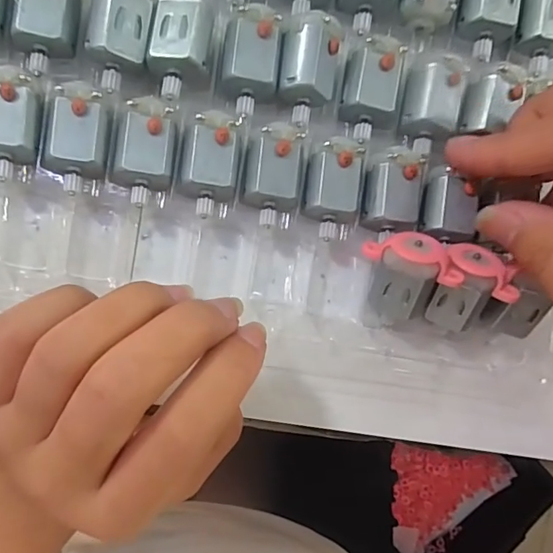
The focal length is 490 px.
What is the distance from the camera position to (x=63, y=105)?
155 mm

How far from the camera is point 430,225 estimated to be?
190mm

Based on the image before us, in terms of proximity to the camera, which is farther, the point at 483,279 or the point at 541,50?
the point at 541,50

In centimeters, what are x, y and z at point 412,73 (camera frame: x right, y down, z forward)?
(4.7, -7.2, 19.4)

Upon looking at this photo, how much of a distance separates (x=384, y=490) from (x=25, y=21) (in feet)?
1.456

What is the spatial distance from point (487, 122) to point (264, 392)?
12.4 cm

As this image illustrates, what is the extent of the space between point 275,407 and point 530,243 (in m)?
0.102

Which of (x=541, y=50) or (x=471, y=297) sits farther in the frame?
(x=541, y=50)

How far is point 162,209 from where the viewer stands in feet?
0.583

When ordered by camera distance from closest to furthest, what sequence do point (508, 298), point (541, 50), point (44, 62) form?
1. point (44, 62)
2. point (508, 298)
3. point (541, 50)

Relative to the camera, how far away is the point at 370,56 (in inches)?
7.22

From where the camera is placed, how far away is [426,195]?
0.638ft

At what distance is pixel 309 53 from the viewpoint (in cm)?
17.4

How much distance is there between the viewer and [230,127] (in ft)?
0.555

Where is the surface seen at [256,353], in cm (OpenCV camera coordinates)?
(-0.6, 2.2, 14.1)

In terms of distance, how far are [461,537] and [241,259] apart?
1.161 m

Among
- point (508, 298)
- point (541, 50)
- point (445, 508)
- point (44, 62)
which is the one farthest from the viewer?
point (445, 508)

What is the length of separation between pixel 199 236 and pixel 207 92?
49mm

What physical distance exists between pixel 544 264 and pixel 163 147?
0.126m

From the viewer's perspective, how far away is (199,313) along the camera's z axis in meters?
0.127

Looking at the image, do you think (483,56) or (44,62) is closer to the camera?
(44,62)

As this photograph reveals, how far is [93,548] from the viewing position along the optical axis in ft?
0.900

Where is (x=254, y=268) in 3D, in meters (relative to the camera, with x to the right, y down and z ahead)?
(-0.009, -0.002, 0.186)
